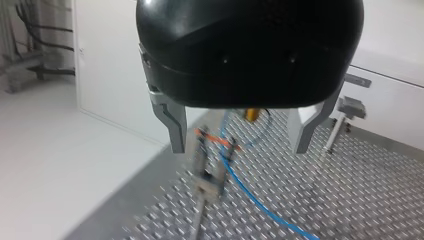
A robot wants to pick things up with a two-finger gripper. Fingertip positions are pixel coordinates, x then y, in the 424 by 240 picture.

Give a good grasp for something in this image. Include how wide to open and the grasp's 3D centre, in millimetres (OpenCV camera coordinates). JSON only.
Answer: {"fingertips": [[187, 138], [245, 181]], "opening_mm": 72, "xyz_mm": [-1, 26, 271]}

